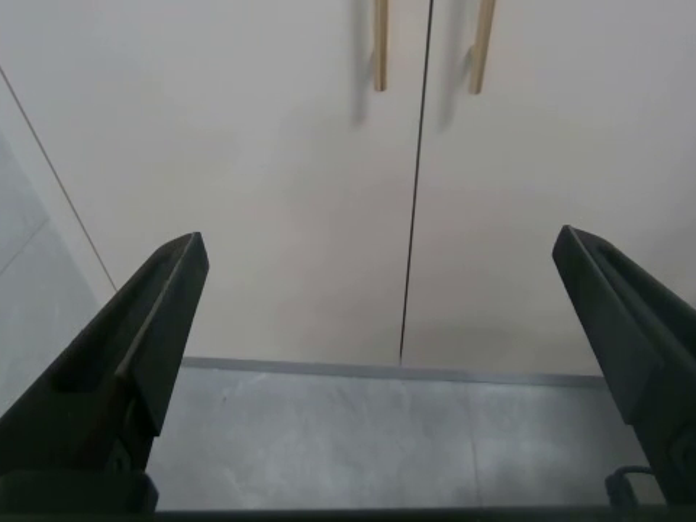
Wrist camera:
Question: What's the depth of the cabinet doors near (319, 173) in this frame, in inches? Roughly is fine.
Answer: around 19 inches

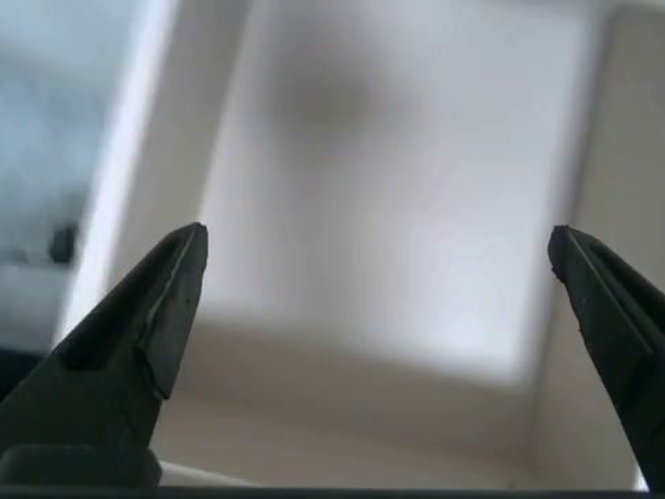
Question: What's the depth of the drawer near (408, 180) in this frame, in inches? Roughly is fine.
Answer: around 15 inches

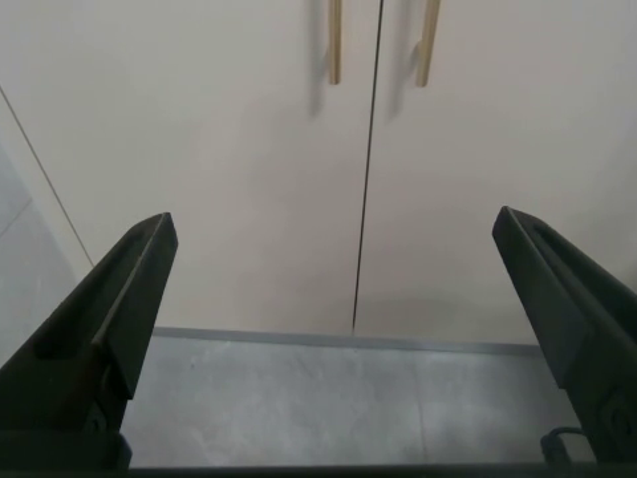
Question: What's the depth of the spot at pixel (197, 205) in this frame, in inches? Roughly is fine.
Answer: around 21 inches

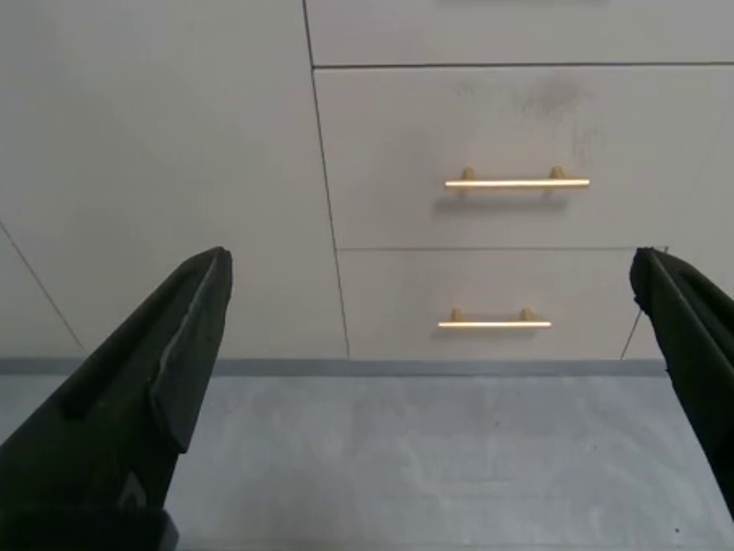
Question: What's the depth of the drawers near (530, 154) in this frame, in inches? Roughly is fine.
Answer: around 22 inches

